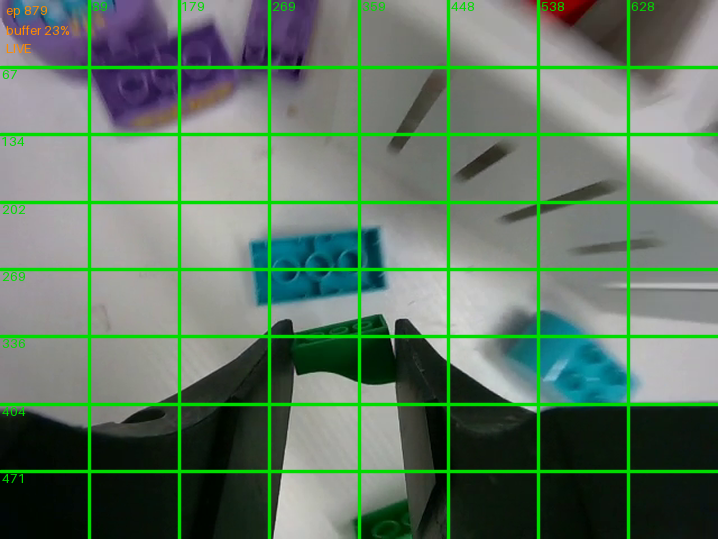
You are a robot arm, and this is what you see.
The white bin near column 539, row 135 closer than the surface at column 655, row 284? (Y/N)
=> Y
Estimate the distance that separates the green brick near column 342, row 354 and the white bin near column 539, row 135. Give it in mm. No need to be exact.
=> About 88 millimetres
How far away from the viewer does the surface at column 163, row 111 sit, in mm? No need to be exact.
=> About 211 millimetres
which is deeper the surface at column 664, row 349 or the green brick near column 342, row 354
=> The surface at column 664, row 349
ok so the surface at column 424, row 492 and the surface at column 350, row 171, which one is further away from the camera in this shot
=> The surface at column 350, row 171
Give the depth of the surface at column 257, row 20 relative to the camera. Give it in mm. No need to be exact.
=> About 217 millimetres
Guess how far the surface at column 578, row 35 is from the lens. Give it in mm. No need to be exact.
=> About 202 millimetres
